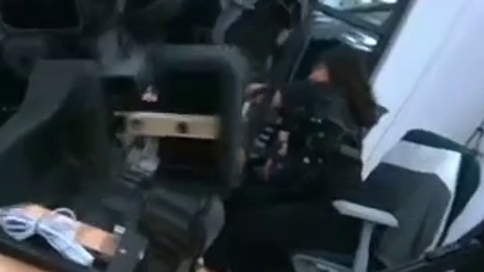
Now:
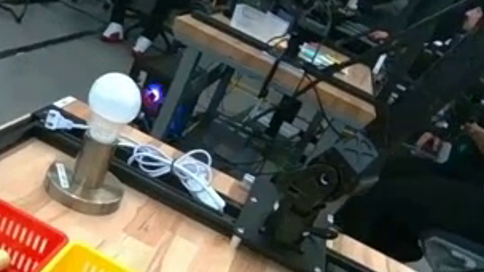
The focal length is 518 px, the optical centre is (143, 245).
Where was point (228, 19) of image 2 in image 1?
hidden
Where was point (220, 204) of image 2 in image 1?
[88, 259]
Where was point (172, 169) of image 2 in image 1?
[37, 230]
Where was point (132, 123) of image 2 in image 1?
hidden
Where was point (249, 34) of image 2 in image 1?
hidden
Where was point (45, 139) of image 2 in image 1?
out of view
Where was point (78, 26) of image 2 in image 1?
out of view
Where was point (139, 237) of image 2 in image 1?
out of view
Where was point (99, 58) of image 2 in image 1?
out of view
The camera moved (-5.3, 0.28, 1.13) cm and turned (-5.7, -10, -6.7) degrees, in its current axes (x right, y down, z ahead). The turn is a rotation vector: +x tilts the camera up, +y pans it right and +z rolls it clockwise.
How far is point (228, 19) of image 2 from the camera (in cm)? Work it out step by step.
In image 1: hidden, so can't triangulate
Estimated depth ≈ 198.9 cm
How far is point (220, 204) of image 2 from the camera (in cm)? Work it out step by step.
In image 1: (88, 259)
Lens distortion: small
With the camera's turn undone = (88, 259) rotated by (5.7, 10, 6.7) degrees = (180, 206)
Shift in x = 180 - 220 = -40 px
Pixels from centre = 180 - 143 = 37 px
Depth = (focal length · move right - pixels from centre · move ahead) / shift = (518 · (-5.3) - 37 · 1.13) / (-40) = (-2745.4 - 41.81) / (-40) = -2787.21 / (-40) = 69.7 cm
